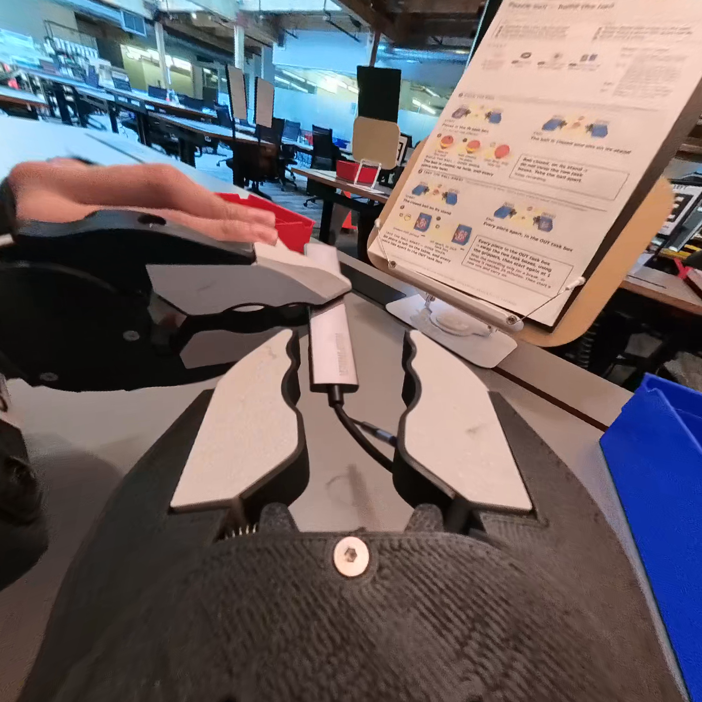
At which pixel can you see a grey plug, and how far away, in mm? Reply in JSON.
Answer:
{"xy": [380, 437], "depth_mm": 283}

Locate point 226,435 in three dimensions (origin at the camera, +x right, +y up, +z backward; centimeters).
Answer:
(-3.2, -2.2, -7.6)

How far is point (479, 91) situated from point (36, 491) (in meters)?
0.628

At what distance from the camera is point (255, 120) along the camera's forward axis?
2.642m

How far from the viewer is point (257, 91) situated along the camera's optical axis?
2.526 meters

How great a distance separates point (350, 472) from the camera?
0.271m

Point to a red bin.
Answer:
(292, 224)

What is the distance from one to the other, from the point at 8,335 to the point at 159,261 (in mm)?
62

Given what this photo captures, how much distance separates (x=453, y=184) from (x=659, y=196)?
0.777 feet

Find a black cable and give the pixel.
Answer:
(350, 424)

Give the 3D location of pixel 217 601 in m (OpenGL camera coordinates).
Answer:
(-0.020, -0.038, -0.045)

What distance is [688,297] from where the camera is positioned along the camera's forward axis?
1.243m

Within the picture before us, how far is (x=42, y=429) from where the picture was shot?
243 millimetres

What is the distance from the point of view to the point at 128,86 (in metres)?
4.756

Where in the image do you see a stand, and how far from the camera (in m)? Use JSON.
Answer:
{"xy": [532, 171], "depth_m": 0.398}

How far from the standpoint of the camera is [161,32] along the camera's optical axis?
5000 mm

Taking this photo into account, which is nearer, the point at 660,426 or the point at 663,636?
the point at 663,636

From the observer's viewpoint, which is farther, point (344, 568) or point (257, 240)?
point (257, 240)

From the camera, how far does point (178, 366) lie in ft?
0.500

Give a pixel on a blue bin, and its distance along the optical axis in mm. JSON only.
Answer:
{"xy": [661, 494], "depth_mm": 262}

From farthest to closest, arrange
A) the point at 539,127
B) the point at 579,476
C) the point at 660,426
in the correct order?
1. the point at 539,127
2. the point at 579,476
3. the point at 660,426

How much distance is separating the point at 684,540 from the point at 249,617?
1.142 ft

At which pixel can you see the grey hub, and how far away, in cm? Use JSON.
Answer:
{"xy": [334, 353], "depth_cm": 13.7}
